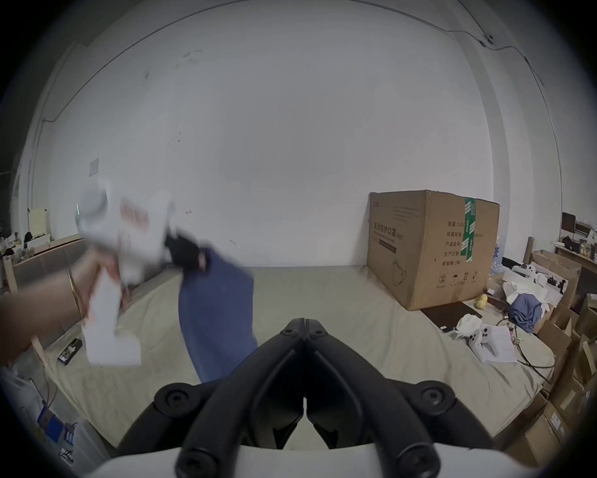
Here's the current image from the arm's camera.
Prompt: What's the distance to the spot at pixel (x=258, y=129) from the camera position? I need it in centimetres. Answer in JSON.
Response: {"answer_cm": 106.2}

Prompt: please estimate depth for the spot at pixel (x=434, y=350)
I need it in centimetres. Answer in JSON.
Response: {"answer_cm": 40.4}

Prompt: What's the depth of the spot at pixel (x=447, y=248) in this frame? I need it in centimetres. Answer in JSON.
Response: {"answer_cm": 58.6}

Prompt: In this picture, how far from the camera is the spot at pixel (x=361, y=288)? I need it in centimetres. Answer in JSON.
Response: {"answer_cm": 88.6}

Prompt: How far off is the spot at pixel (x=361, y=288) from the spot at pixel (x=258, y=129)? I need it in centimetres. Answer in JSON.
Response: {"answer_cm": 114.4}

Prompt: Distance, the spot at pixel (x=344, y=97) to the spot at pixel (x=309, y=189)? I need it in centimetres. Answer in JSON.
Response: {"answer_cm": 70.8}

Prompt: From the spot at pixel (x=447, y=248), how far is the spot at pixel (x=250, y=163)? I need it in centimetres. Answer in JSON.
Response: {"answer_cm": 116.9}

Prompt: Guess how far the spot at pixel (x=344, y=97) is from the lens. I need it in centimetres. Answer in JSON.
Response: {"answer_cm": 100.1}

